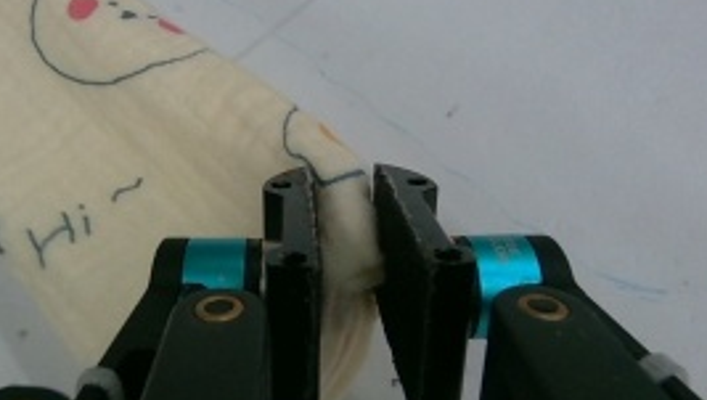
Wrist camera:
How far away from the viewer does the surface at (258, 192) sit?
104mm

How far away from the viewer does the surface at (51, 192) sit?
112mm

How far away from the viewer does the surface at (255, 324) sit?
65mm

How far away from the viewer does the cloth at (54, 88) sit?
125mm

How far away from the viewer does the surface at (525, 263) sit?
82mm

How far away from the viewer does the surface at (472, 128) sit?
148mm

